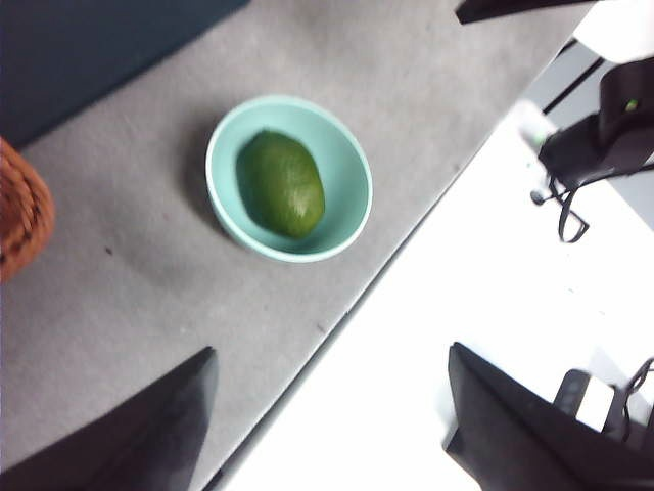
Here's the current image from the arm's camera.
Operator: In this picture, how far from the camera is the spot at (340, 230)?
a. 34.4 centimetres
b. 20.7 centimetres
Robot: a. 34.4 centimetres
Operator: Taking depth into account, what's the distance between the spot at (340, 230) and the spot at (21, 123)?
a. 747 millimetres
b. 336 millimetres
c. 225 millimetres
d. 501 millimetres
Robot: c. 225 millimetres
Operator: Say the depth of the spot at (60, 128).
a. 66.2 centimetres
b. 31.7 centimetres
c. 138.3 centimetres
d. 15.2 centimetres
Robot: b. 31.7 centimetres
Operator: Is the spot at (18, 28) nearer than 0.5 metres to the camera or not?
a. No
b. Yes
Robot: b. Yes
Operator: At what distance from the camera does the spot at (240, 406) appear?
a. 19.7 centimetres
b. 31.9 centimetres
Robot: b. 31.9 centimetres
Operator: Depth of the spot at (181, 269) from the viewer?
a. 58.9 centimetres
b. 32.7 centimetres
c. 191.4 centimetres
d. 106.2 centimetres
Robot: b. 32.7 centimetres
